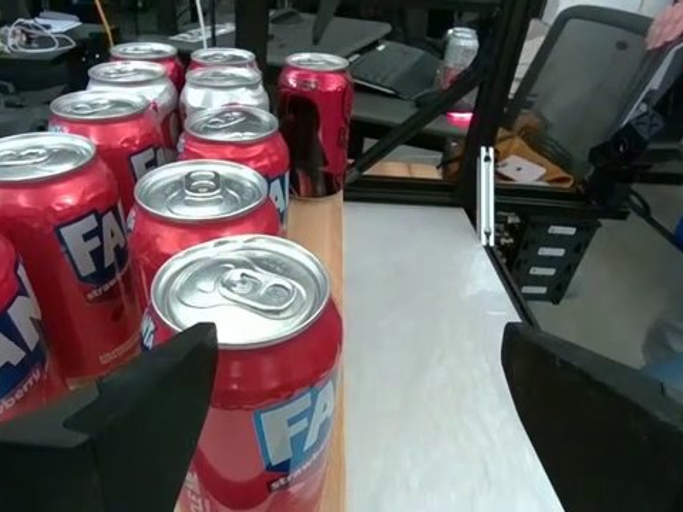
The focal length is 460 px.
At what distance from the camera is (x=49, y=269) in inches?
7.81

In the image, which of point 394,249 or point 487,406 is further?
point 394,249

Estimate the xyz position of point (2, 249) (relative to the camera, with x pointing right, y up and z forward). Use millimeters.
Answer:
(-121, 2, 156)

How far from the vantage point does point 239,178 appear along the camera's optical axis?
19.9cm

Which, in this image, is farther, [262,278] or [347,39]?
[347,39]

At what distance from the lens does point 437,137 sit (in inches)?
37.12

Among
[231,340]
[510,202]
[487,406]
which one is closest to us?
[231,340]

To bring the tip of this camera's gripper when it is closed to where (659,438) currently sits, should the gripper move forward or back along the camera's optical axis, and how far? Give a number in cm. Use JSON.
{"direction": "back", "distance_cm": 4.6}

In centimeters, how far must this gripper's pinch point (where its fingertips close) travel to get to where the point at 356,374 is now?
37.4

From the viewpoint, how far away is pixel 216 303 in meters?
0.133

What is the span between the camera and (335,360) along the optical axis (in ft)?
0.470

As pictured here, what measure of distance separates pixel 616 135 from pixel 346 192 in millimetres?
447

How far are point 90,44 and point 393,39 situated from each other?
1.519 m

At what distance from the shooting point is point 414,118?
73.2 cm

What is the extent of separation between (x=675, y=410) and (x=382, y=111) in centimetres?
104.9

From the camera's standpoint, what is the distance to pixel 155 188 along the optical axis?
0.615 feet

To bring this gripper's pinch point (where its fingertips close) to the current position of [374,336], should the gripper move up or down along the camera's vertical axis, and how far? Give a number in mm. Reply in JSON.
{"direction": "down", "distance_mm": 70}

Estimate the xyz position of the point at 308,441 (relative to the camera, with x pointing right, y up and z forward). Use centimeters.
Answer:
(-1.1, -6.1, 15.1)

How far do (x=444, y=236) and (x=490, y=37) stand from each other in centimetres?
29.0

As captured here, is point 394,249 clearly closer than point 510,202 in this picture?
Yes

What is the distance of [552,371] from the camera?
0.087 m

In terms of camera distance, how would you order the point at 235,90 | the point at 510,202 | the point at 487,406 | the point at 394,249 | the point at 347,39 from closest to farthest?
1. the point at 235,90
2. the point at 487,406
3. the point at 394,249
4. the point at 510,202
5. the point at 347,39

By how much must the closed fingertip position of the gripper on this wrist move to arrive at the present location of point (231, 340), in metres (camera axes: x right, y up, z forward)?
(-0.033, -0.003, 0.013)

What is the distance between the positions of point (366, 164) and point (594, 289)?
189.4 centimetres

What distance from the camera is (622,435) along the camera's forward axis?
0.232 ft

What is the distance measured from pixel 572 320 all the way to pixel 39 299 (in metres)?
2.159

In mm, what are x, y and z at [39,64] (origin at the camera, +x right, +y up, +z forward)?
(-1292, 818, 1885)
